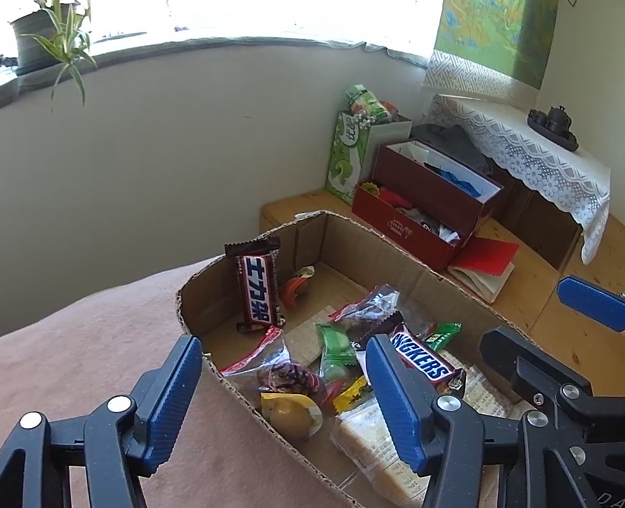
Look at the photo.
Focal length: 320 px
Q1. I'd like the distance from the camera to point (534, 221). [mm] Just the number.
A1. 1138

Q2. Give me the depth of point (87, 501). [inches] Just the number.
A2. 5.0

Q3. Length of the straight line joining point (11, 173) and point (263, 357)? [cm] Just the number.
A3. 57.4

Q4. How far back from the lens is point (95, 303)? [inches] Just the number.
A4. 9.9

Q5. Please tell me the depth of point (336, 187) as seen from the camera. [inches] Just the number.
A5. 36.0

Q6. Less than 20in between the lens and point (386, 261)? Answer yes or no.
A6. Yes.

